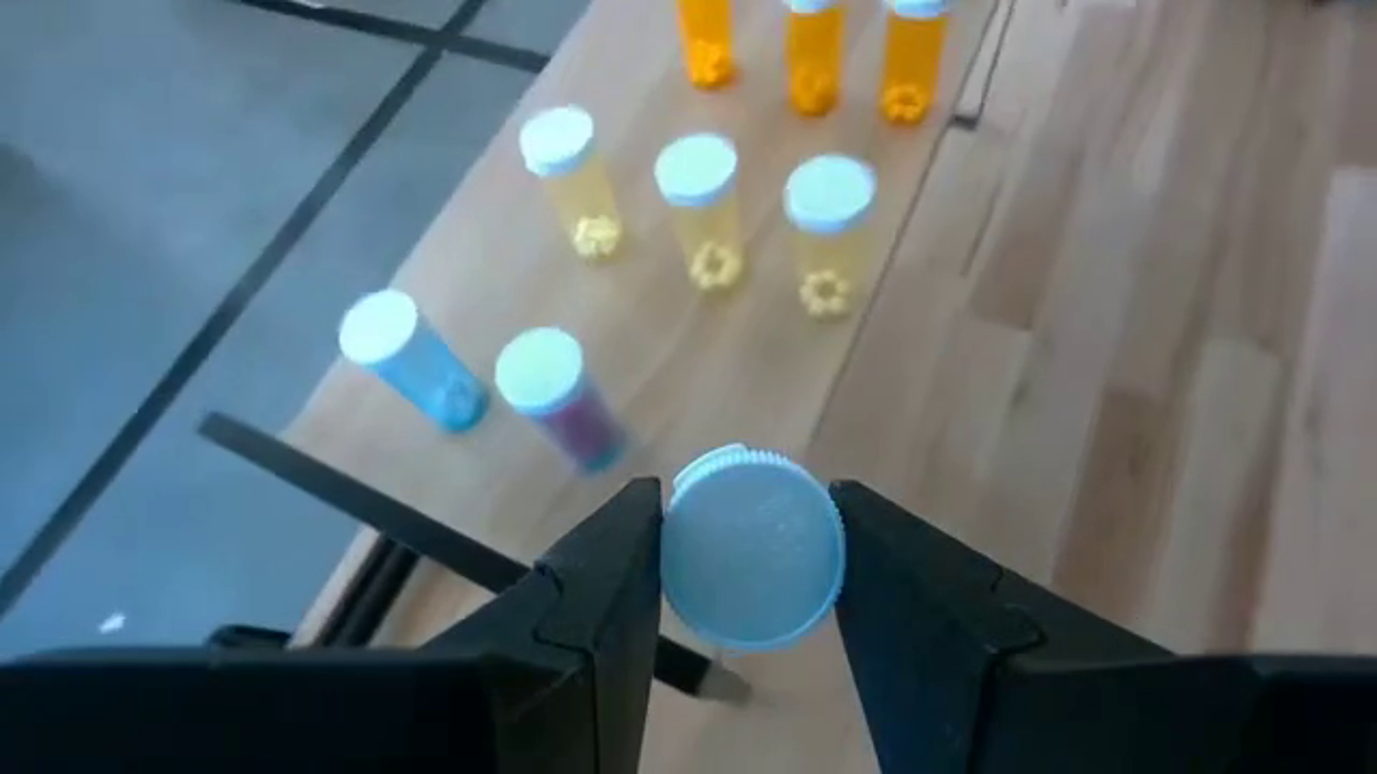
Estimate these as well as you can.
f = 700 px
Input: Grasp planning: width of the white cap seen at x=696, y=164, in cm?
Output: Close to 2.6 cm.
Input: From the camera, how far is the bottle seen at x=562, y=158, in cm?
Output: It's 23.7 cm away.
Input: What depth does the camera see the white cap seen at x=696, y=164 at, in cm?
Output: Looks like 22.6 cm.
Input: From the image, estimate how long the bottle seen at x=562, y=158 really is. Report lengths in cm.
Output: About 6.2 cm.
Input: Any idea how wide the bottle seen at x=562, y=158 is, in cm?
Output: About 2.2 cm.
